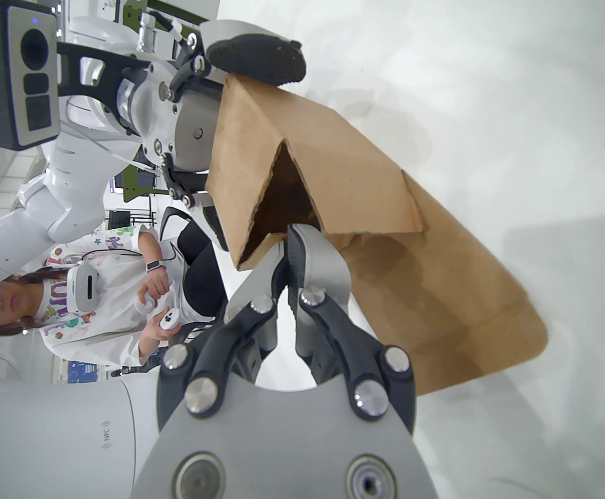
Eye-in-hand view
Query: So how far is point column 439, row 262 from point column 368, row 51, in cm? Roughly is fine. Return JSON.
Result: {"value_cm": 14}
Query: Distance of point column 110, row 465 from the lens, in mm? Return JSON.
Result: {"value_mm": 296}
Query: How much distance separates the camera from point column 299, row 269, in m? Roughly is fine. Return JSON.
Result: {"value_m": 0.10}
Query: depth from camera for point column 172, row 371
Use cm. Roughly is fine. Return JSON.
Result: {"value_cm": 6}
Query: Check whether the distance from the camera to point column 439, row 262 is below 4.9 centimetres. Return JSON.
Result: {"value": false}
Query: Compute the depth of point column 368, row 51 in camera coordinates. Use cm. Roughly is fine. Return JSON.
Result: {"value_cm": 14}
